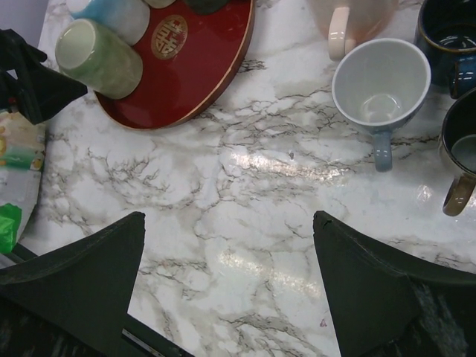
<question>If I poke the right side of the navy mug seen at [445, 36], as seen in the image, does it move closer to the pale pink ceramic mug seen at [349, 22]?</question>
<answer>yes</answer>
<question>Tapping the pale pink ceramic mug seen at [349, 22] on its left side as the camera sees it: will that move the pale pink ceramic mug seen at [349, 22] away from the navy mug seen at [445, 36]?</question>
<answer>no</answer>
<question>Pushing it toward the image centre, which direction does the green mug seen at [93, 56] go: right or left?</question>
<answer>right</answer>
